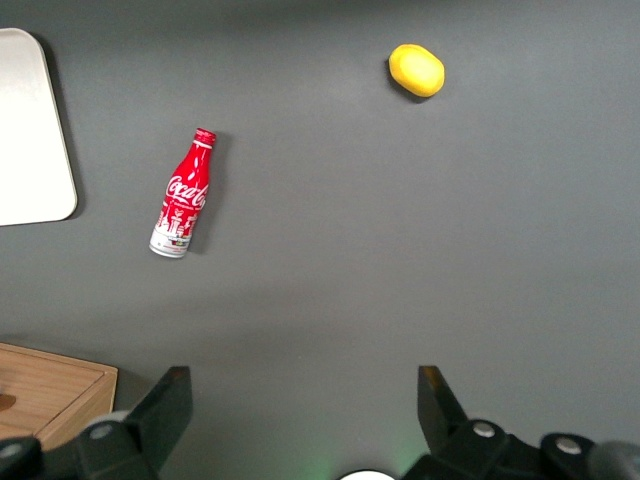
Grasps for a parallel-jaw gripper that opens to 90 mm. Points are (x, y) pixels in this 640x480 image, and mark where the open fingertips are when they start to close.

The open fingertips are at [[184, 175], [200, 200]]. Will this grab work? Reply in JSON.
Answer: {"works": false, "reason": "too_narrow"}

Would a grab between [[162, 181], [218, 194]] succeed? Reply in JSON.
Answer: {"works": true}

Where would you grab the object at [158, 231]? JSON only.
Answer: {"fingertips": [[161, 194], [214, 200]]}

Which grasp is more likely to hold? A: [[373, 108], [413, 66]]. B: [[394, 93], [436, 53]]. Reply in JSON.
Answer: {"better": "B", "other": "finger_hits_object"}

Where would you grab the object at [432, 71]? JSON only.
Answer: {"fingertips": [[398, 95], [431, 49]]}

